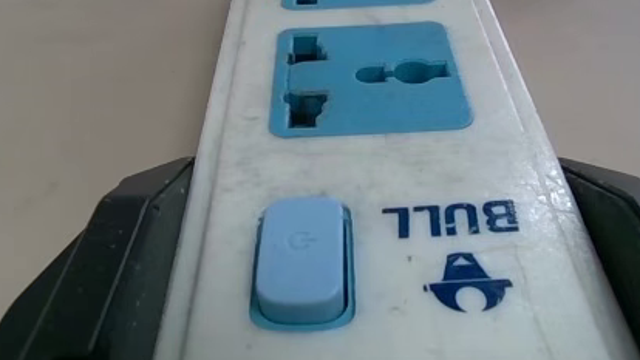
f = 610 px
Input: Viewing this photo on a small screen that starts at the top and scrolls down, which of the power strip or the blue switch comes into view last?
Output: The blue switch
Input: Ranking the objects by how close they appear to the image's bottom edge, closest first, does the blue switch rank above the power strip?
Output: Yes
